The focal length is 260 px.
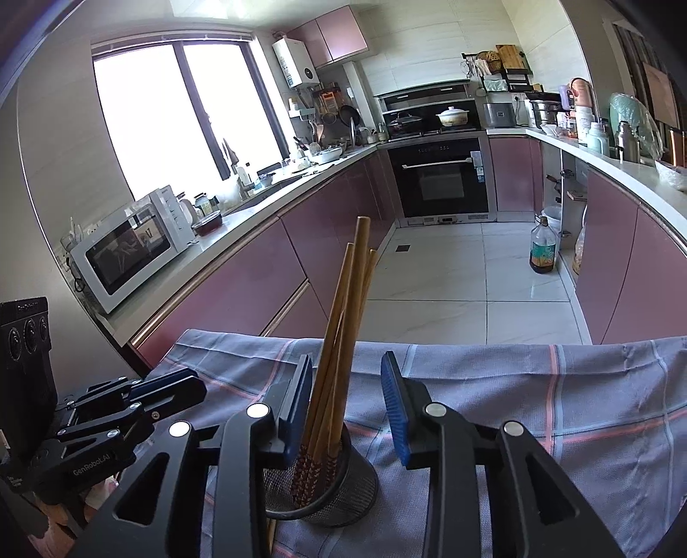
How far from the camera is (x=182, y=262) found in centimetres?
70.5

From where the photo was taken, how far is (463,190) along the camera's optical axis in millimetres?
1884

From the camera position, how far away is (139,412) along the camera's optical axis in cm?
10.2

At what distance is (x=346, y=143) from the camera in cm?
197.4

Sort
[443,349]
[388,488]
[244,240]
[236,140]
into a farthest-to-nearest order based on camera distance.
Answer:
[236,140] > [244,240] > [443,349] > [388,488]

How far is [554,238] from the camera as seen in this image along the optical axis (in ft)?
3.80

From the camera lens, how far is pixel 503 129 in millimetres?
1393

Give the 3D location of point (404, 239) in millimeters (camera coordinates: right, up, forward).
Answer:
(496, 487, 2144)

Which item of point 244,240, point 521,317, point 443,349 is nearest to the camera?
point 443,349

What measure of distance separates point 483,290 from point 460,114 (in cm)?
146.2

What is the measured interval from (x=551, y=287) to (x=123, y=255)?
1982mm

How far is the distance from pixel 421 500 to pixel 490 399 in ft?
0.37

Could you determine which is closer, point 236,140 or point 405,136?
point 236,140

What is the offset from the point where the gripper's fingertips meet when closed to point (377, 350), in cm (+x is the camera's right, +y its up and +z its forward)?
(3.7, -2.7, 17.9)

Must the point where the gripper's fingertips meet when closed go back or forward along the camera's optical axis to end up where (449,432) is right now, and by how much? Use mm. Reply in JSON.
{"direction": "back", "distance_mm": 64}

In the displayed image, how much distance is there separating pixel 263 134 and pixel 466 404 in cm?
229.0

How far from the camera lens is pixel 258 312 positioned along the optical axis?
0.91 meters

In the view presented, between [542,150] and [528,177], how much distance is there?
38.9 cm

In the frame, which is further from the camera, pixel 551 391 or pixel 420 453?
pixel 551 391

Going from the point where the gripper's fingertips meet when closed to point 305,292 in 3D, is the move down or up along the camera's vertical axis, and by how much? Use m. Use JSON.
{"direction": "up", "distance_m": 0.057}

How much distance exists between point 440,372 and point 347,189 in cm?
148.1

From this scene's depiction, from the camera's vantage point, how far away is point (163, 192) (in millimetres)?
710

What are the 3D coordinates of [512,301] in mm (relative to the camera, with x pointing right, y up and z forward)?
(909, -21, 1227)

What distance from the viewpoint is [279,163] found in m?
1.97

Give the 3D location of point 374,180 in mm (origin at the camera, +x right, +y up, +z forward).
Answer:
(229, 905, 1904)

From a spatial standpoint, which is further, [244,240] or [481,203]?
[481,203]

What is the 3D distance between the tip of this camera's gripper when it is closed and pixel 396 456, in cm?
14.0
